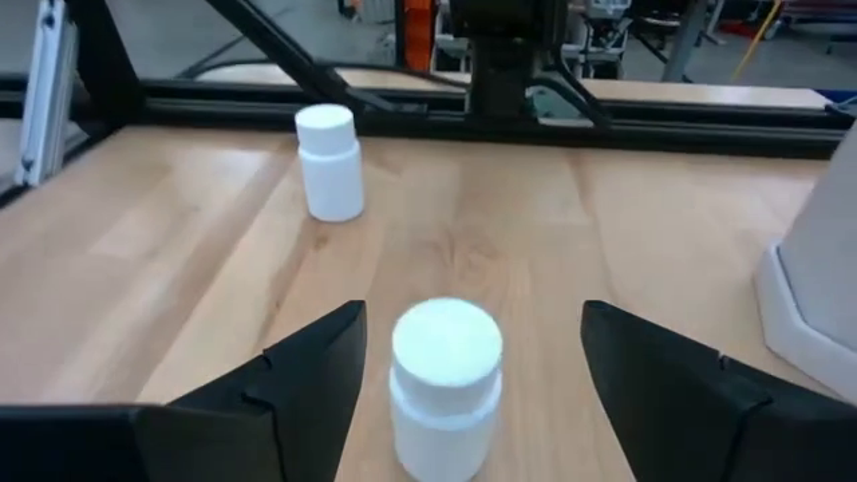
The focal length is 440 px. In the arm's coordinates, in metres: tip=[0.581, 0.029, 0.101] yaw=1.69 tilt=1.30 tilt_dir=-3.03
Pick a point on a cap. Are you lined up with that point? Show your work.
Cap: at (326, 119)
Going straight down, the gripper lands at: (465, 405)
Offset right in the picture ≈ -0.075 m
Offset up in the picture ≈ 0.183 m
Picture right, in the arm's axes = (cos(yaw), sin(yaw)) = (cos(1.69), sin(1.69)) = (-0.119, 0.993)
Picture up, in the arm's axes = (-sin(yaw), cos(yaw)) = (-0.993, -0.119)
Move = offset right × picture right + offset up × picture up = -0.075 × (-0.119, 0.993) + 0.183 × (-0.993, -0.119) = (-0.173, -0.096) m
Target = tip + move = (0.581, 0.029) + (-0.173, -0.096) = (0.408, -0.067) m
Length of the move = √((-0.173)² + (-0.096)²) = 0.198 m
Lined up (within 0.02 m)? 0.198 ≥ 0.02, so no
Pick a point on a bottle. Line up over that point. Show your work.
Bottle: at (447, 339)
Going straight down, the gripper lands at: (465, 405)
Offset right in the picture ≈ -0.005 m
Offset up in the picture ≈ 0.017 m
Picture right, in the arm's axes = (cos(yaw), sin(yaw)) = (cos(1.69), sin(1.69)) = (-0.119, 0.993)
Picture up, in the arm's axes = (-sin(yaw), cos(yaw)) = (-0.993, -0.119)
Move = offset right × picture right + offset up × picture up = -0.005 × (-0.119, 0.993) + 0.017 × (-0.993, -0.119) = (-0.016, -0.007) m
Target = tip + move = (0.581, 0.029) + (-0.016, -0.007) = (0.565, 0.022) m
Length of the move = √((-0.016)² + (-0.007)²) = 0.017 m
Lined up before moving (within 0.02 m)? 0.017 < 0.02, so yes
